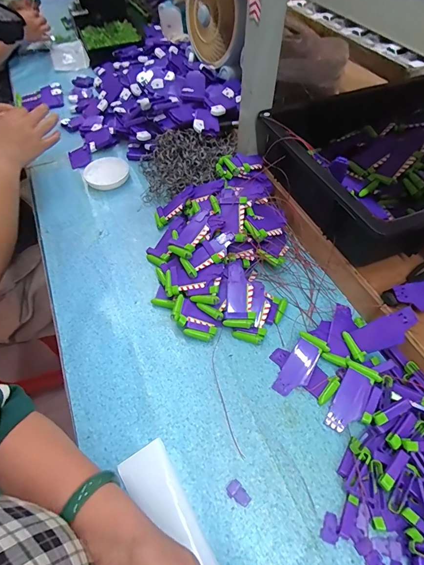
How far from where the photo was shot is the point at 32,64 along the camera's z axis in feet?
3.561

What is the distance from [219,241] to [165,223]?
139 millimetres

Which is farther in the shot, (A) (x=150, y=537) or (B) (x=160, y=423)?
(B) (x=160, y=423)

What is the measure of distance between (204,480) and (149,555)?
12.8cm

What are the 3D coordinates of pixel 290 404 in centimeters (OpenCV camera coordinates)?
(10.0, 15.5, 42.8)

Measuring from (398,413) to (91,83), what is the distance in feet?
3.507

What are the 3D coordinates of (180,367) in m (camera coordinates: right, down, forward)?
(-0.044, 0.118, 0.456)

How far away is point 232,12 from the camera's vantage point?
0.716 metres

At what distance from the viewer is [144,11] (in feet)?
4.361

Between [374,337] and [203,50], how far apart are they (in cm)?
72.8

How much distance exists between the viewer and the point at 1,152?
565 millimetres

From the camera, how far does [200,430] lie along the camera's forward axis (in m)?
0.410

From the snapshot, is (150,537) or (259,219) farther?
(259,219)

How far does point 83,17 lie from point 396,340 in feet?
4.308

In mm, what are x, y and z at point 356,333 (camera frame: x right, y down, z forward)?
(194, 69, 455)

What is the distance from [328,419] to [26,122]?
0.663 m

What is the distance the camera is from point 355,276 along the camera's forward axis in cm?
48.2

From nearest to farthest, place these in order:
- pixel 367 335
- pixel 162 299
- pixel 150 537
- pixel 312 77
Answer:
pixel 150 537
pixel 367 335
pixel 162 299
pixel 312 77

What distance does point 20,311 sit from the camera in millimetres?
693

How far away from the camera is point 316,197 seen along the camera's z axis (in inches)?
19.15

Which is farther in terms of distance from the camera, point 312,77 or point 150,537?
point 312,77

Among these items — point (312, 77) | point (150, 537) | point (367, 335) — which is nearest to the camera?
point (150, 537)

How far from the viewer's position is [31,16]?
38.37 inches
